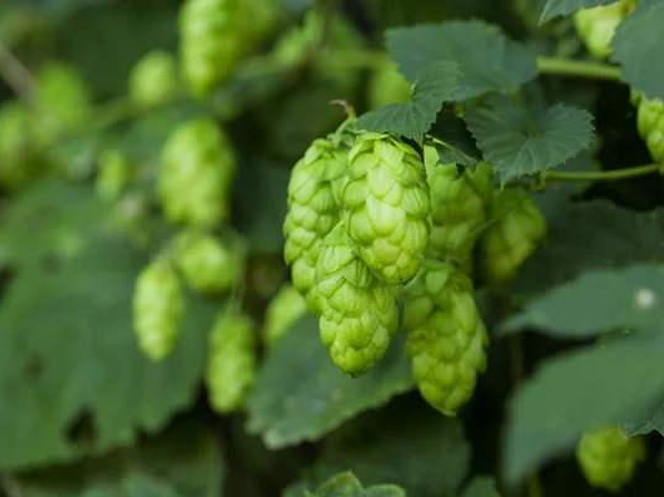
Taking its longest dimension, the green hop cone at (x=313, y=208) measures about 38 millimeters.
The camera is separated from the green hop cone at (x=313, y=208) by 317 millimeters.
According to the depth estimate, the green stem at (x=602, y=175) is 342 millimeters from the camera.
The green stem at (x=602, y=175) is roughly 2 millimeters across.
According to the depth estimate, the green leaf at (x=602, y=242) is 350 millimeters from the camera.
